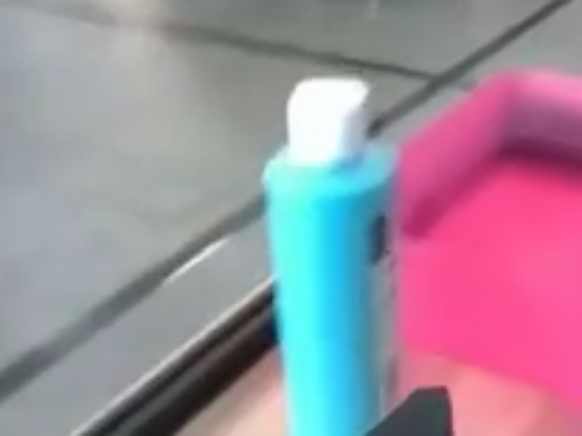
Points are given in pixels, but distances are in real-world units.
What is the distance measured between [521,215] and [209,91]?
2623 mm

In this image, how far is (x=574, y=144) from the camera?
0.620 meters

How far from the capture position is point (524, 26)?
354.8 centimetres

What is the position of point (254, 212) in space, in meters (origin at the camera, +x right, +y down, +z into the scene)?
(-0.084, -0.012, 2.387)

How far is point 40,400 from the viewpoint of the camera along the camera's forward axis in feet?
5.898

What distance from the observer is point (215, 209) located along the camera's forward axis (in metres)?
2.419

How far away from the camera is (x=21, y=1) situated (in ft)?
13.567

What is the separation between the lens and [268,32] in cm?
362.2

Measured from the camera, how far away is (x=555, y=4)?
3.783 meters

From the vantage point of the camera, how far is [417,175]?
553 mm

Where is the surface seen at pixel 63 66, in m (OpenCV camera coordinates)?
(-0.785, -0.532, 3.421)

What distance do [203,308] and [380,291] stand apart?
1.690 meters

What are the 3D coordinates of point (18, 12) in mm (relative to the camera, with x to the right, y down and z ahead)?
(-1097, -838, 4018)

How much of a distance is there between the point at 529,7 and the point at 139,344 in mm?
2516

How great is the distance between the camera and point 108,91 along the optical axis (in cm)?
318.2

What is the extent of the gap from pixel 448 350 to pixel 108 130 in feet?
8.384
